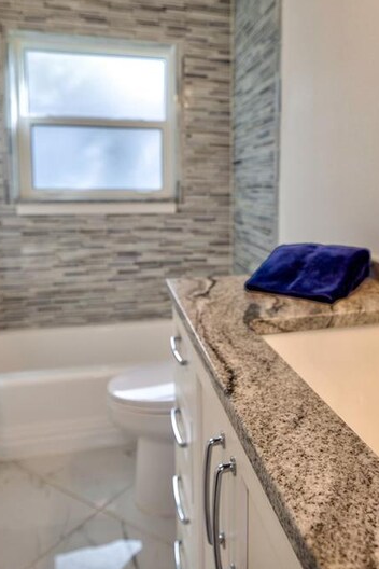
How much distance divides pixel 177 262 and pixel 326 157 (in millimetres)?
1439

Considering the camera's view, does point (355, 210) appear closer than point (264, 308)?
No

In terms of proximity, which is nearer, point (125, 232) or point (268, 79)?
point (268, 79)

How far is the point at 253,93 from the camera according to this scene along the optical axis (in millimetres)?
2107

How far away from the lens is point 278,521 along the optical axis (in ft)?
1.48

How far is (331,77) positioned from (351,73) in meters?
0.13

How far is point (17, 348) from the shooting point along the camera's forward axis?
2585mm

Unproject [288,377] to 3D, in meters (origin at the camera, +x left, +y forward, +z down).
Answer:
(-0.14, 0.63, 0.13)

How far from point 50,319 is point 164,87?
1.53 m

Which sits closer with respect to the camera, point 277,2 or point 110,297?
point 277,2

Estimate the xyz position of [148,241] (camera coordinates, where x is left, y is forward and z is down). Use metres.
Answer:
(0.24, 2.65, -0.27)

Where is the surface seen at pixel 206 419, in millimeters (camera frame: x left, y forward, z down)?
(-36, 836, 244)

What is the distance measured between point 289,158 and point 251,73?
72 cm

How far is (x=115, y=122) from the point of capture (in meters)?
2.51

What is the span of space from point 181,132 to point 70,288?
1134mm

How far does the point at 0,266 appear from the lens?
8.45 feet

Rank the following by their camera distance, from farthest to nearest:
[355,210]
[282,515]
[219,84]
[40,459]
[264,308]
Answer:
1. [219,84]
2. [40,459]
3. [355,210]
4. [264,308]
5. [282,515]

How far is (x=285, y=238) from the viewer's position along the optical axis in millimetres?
1793

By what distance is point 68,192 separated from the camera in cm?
255

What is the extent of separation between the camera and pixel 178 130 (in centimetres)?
253

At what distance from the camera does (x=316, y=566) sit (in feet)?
1.13

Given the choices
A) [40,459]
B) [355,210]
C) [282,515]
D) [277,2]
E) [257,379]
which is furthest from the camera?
[40,459]

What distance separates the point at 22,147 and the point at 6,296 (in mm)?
849
